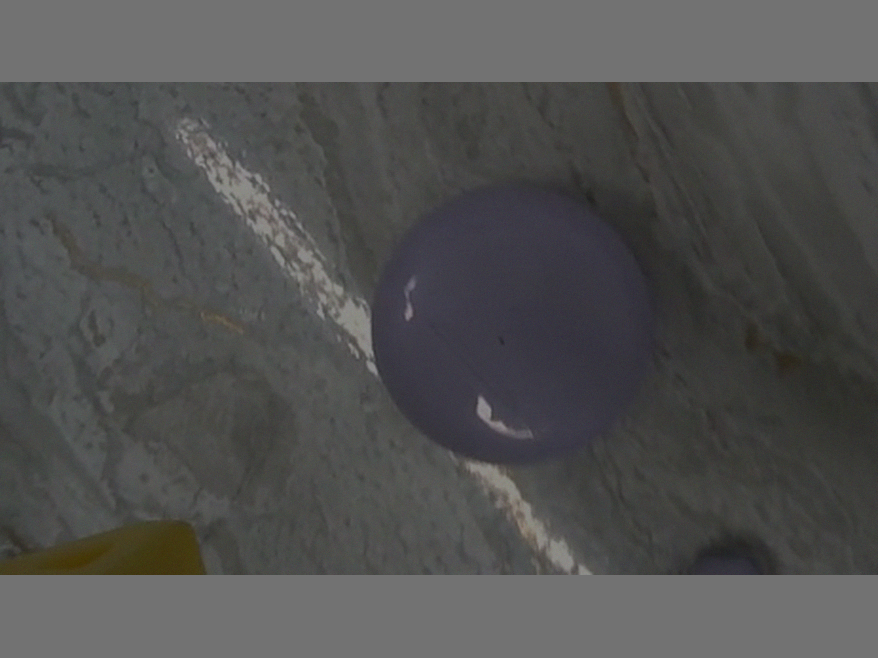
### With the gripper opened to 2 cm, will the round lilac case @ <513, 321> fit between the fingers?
no

